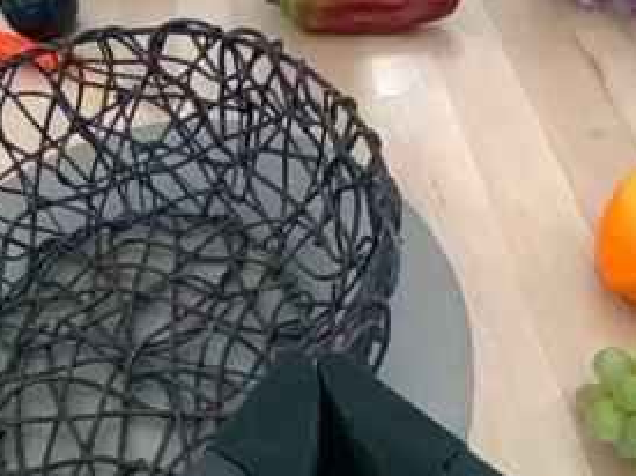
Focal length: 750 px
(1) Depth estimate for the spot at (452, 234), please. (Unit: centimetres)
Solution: 45.2 cm from the camera.
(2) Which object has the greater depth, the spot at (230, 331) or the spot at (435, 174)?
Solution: The spot at (435, 174), I'd say.
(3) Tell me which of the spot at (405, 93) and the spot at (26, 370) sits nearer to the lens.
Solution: The spot at (26, 370) is nearer.
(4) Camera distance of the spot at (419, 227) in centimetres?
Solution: Maybe 45.9 cm.
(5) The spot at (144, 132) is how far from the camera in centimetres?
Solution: About 47.9 cm.
